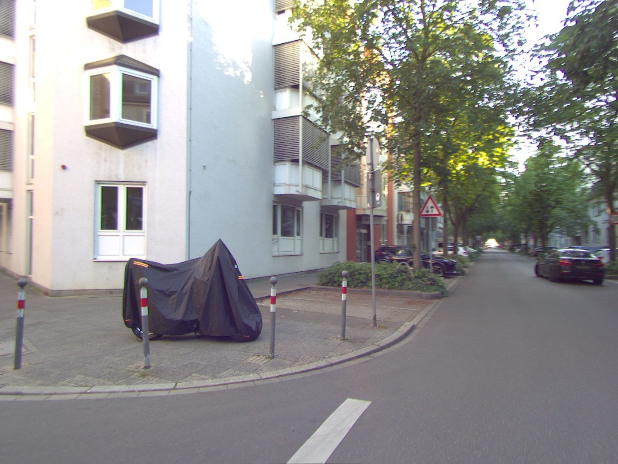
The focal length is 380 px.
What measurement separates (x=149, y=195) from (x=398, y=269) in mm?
7851

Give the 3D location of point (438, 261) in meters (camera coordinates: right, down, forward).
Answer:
(6.51, 1.41, 18.90)

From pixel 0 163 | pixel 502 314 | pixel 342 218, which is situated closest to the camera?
pixel 502 314

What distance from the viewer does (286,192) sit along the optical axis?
51.2 ft

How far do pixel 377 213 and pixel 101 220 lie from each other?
18520 millimetres

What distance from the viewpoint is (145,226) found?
1074cm

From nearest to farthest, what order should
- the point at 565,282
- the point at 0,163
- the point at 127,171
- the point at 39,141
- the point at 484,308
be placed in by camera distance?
the point at 484,308, the point at 127,171, the point at 39,141, the point at 565,282, the point at 0,163

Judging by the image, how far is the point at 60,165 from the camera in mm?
10388

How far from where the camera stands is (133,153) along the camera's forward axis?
1072 centimetres

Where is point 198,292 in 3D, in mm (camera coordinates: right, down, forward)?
(-1700, 887, 5895)

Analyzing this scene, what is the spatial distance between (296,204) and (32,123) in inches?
394

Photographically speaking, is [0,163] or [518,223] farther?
[518,223]

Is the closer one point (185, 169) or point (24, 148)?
point (185, 169)

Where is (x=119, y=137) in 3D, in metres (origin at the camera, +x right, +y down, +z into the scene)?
(-5.16, -2.47, 10.52)

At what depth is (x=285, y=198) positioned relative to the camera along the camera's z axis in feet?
53.7

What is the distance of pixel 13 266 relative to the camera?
15991 mm

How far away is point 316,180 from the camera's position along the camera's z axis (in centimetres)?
1654

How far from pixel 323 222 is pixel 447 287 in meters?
10.9

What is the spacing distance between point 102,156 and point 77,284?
3404 millimetres

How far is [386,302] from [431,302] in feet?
3.88

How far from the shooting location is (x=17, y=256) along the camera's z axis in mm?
15032

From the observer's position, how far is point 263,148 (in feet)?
48.4

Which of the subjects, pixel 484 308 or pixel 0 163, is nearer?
pixel 484 308
